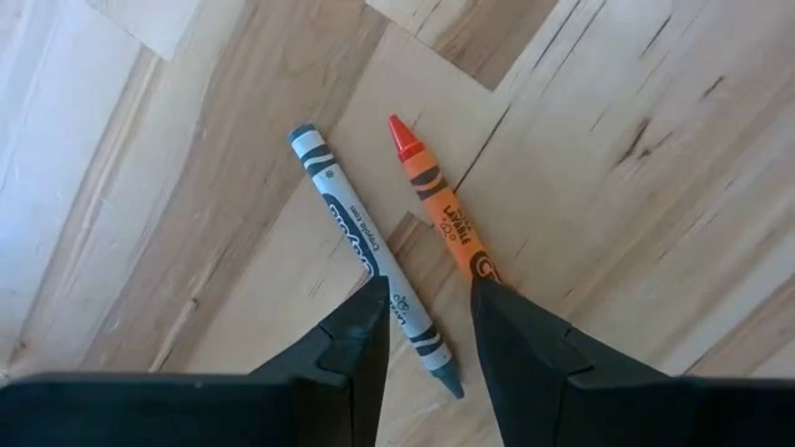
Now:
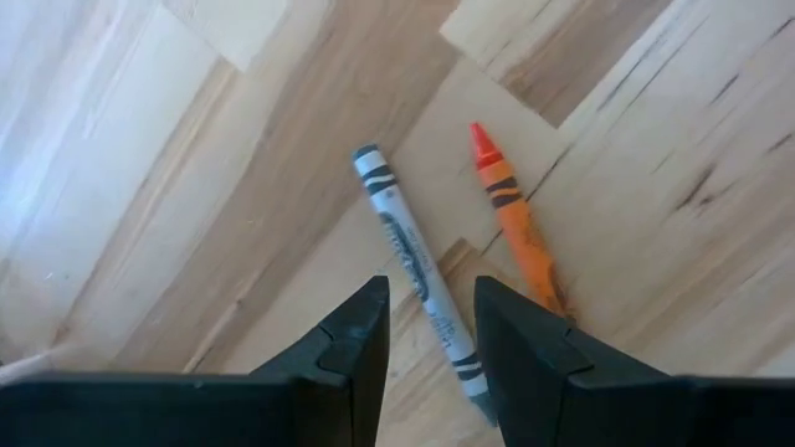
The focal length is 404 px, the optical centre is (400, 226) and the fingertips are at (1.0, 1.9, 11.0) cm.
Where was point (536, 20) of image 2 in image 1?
out of view
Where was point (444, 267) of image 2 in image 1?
[393, 244]
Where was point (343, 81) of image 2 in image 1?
[273, 59]
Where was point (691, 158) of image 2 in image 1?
[628, 110]
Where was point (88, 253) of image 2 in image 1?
[33, 266]
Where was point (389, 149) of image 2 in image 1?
[327, 127]
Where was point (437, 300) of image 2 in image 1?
[389, 278]
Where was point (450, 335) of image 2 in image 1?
[404, 312]
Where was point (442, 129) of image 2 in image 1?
[379, 101]
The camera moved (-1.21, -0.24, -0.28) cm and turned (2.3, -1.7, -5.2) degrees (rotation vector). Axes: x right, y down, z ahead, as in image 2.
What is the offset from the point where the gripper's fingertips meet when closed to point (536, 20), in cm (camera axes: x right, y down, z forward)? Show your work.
In image 1: out of view, so can't triangulate
Depth by eye ≈ 10.7 cm
Right of the camera = (x − centre x) × depth ÷ focal length = (536 − 400) × 10.7 ÷ 404 = 3.6 cm
Down from the camera = (y − centre y) × depth ÷ focal length = (20 − 226) × 10.7 ÷ 404 = -5.5 cm
Offset = (right, down, depth) − fingertips = (3.6, -5.5, 10.7) − (1.0, 1.9, 11.0) = (2.6, -7.4, -0.3) cm
Would closing now pinch that exact spot? no
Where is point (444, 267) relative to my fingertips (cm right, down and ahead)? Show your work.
In image 1: (393, 244)
Lens distortion: small
Without the rotation = (393, 244) rotated by (-2.3, 1.7, 5.2) degrees = (403, 260)
Parallax in x = 403 − 444 = -41 px
Pixels from centre = 403 − 400 = 3 px
Depth = (focal length × move right − pixels from centre × move ahead) ÷ parallax = (404 × (-1.21) − 3 × (-0.28)) ÷ (-41) = (-488.84 − (-0.84)) ÷ (-41) = -488 ÷ (-41) = 11.9 cm
Right of the camera = (x − centre x) × depth ÷ focal length = (444 − 400) × 11.9 ÷ 404 = 1.3 cm
Down from the camera = (y − centre y) × depth ÷ focal length = (267 − 226) × 11.9 ÷ 404 = 1.2 cm
Offset = (right, down, depth) − fingertips = (1.3, 1.2, 11.9) − (1.0, 1.9, 11.0) = (0.3, -0.7, 0.9) cm
Would closing now pinch that exact spot? maybe
